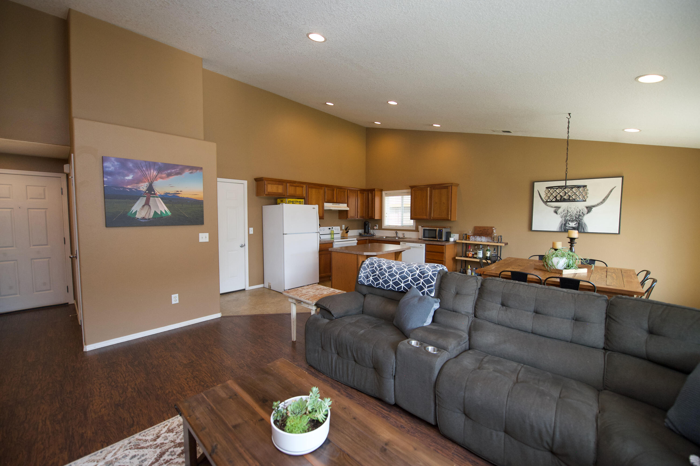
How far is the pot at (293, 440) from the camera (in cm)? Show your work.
Edge pixels: (270, 420), (330, 420)
Real size ≈ 27.7 cm
Apparent size = 330 - 270 = 60 px
Focal length ≈ 270 px
Distance = focal length * real size / apparent size = 270 * 27.7 / 60 = 124.7 cm
